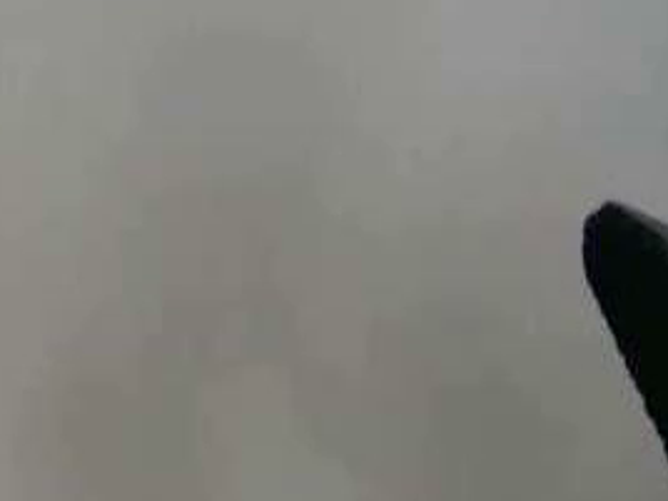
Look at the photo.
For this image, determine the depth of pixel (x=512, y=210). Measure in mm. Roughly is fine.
486 mm.

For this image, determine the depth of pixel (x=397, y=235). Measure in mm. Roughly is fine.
480 mm.

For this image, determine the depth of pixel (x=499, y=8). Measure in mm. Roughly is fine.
450 mm.

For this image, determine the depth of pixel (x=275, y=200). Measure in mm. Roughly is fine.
463 mm.

